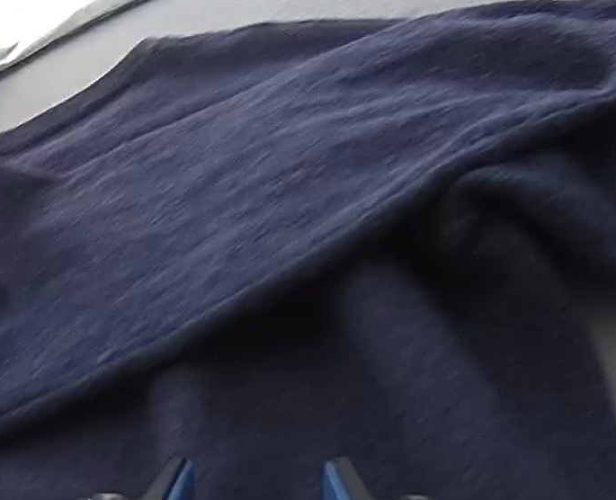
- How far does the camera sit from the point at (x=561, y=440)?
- ~17.9 cm.
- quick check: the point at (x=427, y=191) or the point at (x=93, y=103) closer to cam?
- The point at (x=427, y=191).
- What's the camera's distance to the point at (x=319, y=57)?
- ~34.0 cm.
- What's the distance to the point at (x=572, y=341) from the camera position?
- ~19.5 cm.
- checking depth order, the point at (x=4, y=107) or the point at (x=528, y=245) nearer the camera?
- The point at (x=528, y=245).
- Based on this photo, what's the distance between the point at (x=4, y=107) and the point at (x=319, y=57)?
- ~30.1 cm.
